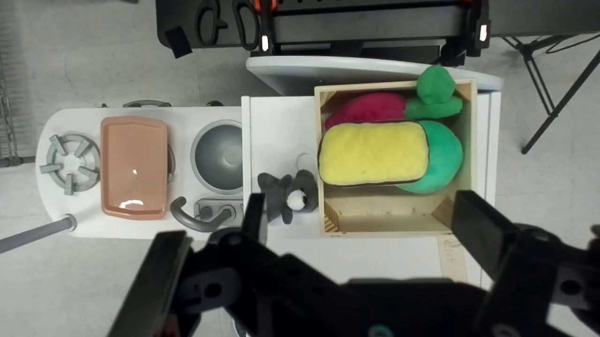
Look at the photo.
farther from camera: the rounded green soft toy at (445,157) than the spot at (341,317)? Yep.
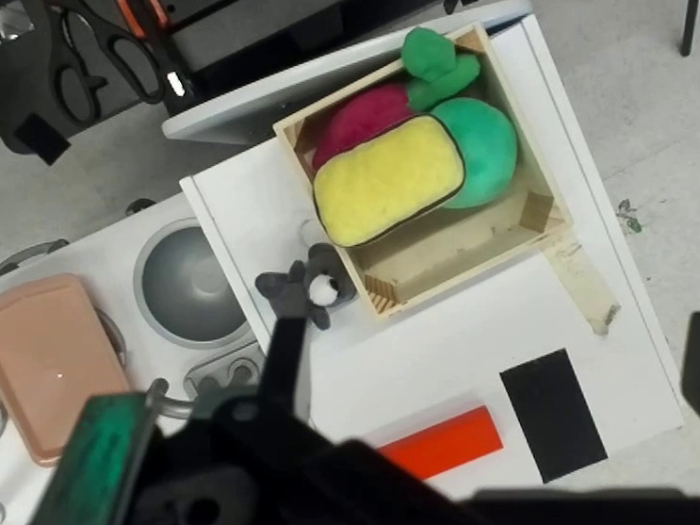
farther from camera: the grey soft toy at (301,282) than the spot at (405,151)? Yep.
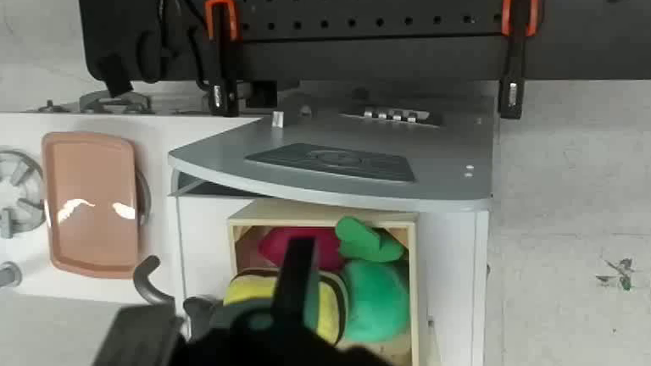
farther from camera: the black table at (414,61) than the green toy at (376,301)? Yep.
